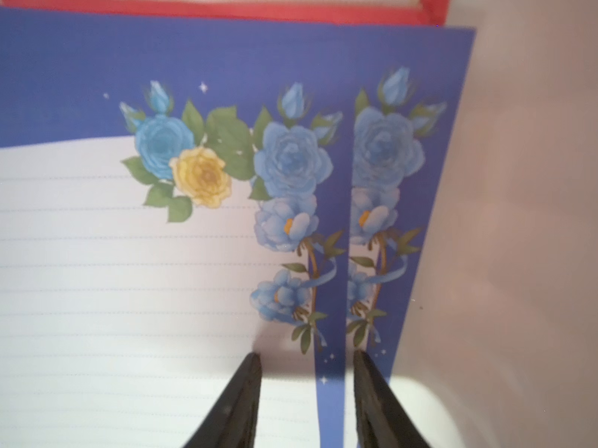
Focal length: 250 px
[INFO] nearer item, the spot at pixel [517, 30] vs the spot at pixel [143, 419]: the spot at pixel [517, 30]
[INFO] the spot at pixel [407, 362] camera range: 9.1 cm
[INFO] depth at the spot at pixel [312, 62]: 6.1 cm
[INFO] viewer distance to the spot at pixel [290, 138]: 6.7 cm
